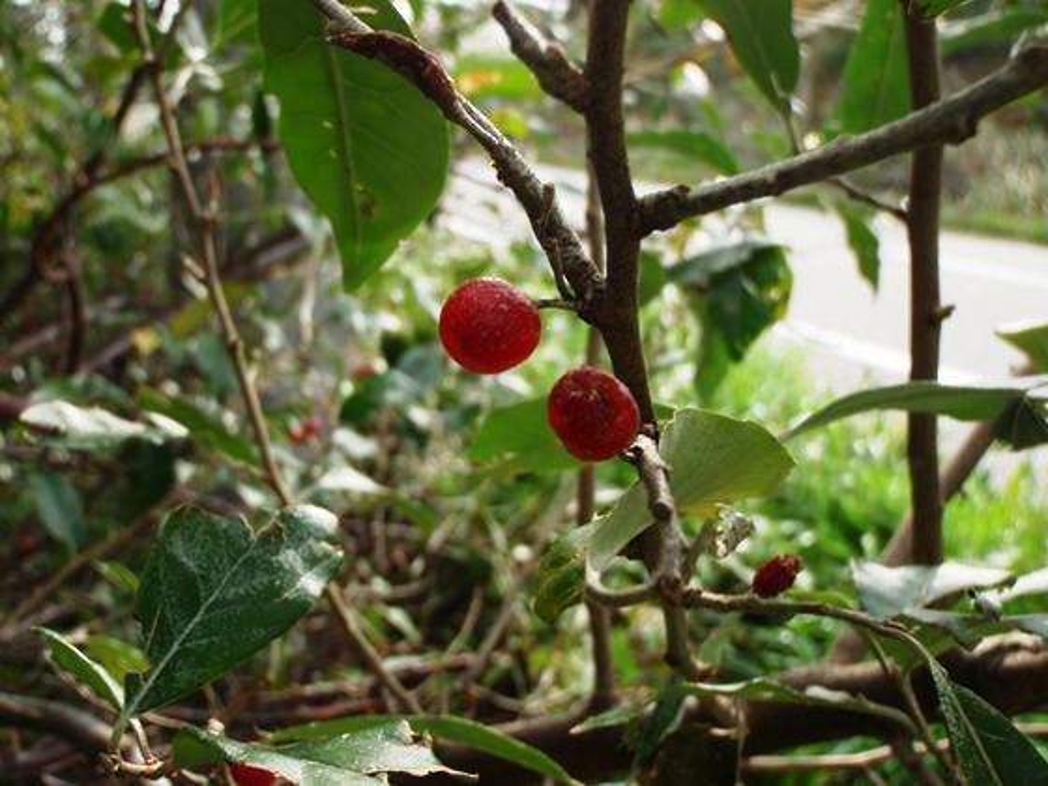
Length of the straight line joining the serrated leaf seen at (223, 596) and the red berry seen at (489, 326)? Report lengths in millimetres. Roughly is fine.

The distance of the serrated leaf seen at (223, 596) from the red berry seen at (489, 326) is about 37mm.

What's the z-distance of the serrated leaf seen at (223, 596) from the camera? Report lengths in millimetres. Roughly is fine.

The depth at the serrated leaf seen at (223, 596) is 140mm.

